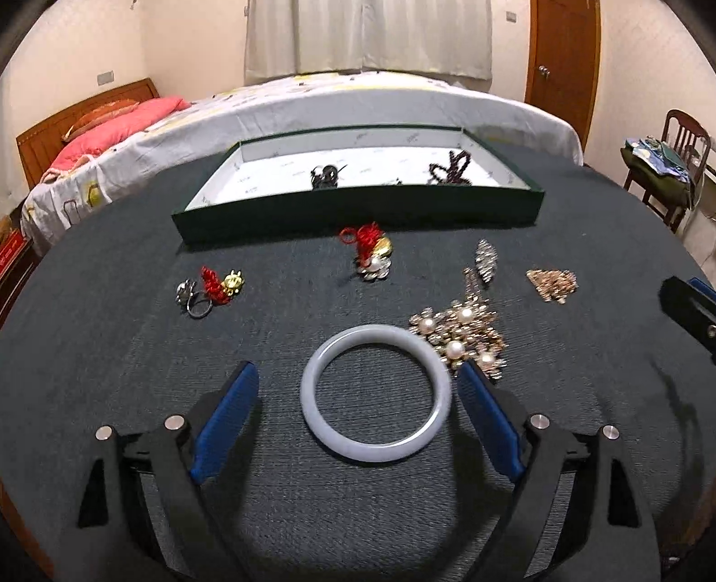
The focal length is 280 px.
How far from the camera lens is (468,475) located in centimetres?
9.3

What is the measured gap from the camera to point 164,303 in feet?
0.561

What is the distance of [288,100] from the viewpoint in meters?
0.478

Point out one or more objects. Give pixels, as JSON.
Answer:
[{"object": "dark beaded bracelet", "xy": [451, 170]}, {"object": "desk", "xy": [109, 382]}]

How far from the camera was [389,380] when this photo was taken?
0.425ft

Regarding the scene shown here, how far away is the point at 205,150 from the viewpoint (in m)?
0.514

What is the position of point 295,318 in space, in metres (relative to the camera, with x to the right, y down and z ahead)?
(-0.036, 0.016, 0.159)

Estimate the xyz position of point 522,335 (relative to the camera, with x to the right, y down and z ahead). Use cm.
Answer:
(9.5, 2.6, 14.1)

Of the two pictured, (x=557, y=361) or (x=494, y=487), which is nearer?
(x=494, y=487)

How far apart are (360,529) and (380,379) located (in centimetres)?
7.2

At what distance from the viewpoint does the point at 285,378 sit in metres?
0.132

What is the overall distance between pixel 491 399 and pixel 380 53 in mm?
1997

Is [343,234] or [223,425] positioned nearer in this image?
[223,425]

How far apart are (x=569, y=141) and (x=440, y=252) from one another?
0.671 metres

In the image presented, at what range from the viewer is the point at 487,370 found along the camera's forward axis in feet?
0.405

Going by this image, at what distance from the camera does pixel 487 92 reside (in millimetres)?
1515

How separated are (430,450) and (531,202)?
0.216m
